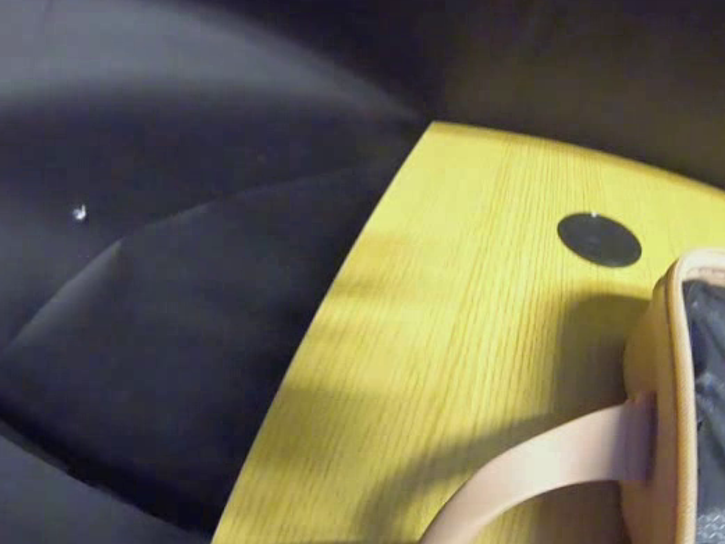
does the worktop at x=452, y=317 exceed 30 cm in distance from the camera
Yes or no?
No.
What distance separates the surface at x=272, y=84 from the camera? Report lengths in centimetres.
I'd say 28.3 cm.
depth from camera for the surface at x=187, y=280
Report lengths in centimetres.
About 31.9 cm.
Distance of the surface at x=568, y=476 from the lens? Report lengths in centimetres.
The surface at x=568, y=476 sits about 10.6 cm away.
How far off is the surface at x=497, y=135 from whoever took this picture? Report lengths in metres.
The depth is 0.329 m.
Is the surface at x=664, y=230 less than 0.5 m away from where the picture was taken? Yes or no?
Yes.
